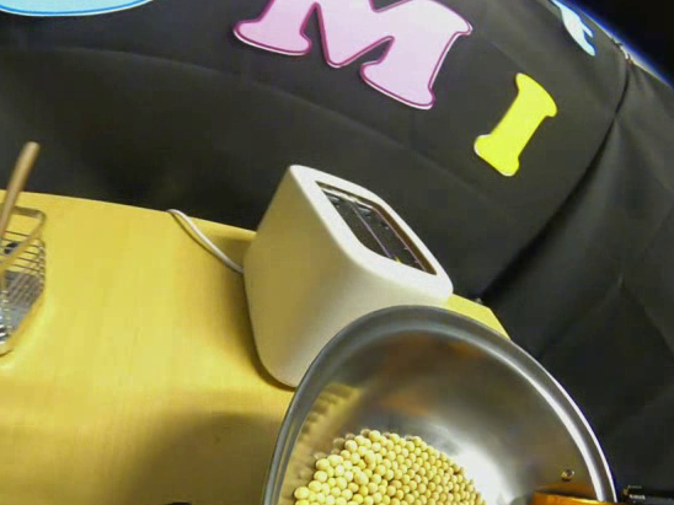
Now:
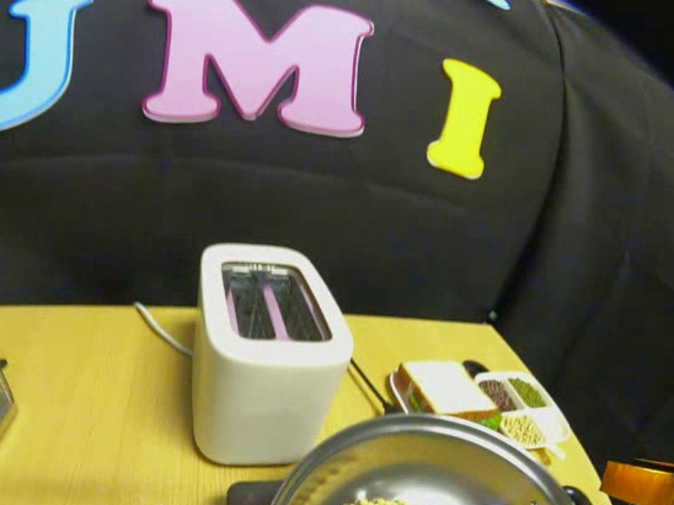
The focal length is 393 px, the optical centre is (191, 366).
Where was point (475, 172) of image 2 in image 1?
[509, 171]
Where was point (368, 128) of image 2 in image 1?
[434, 106]
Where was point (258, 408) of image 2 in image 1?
hidden
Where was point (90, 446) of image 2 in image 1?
[137, 351]
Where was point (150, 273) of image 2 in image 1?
[180, 187]
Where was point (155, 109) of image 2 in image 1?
[247, 33]
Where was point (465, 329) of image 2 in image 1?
[470, 306]
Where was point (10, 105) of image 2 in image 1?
out of view
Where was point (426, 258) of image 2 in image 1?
[443, 235]
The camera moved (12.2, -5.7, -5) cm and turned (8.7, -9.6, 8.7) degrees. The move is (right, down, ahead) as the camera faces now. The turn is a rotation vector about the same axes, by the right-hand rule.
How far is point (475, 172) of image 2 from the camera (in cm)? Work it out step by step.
Match in image 1: (509, 171)
Lens distortion: too large to triangulate
Estimated depth ~ 54.3 cm
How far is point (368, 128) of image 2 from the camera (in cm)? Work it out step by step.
Match in image 1: (434, 106)
Lens distortion: too large to triangulate
Estimated depth ~ 50.3 cm
